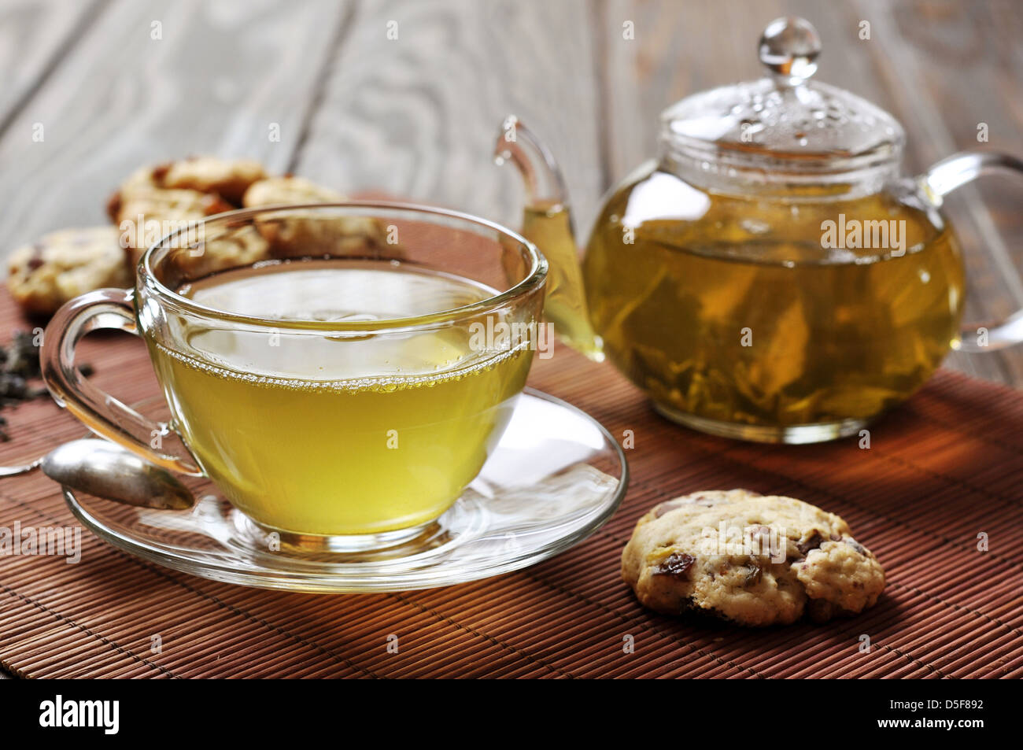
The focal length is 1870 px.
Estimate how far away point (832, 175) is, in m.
0.523
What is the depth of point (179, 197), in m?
0.665
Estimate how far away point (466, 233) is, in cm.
49.2
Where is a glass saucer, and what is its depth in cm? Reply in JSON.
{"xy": [453, 548], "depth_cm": 45.7}
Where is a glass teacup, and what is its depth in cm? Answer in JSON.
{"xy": [321, 358], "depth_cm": 43.8}
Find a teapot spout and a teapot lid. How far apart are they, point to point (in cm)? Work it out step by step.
Teapot spout: at (552, 235), depth ≈ 56.2 cm
Teapot lid: at (784, 116), depth ≈ 52.7 cm
Offset in the image plane ≈ 7.2 cm
Depth offset = 56.2 - 52.7 = 3.5 cm
Total distance = sqrt(offset in the image plane^2 + depth offset^2) = sqrt(7.2^2 + 3.5^2) = 8.0 cm
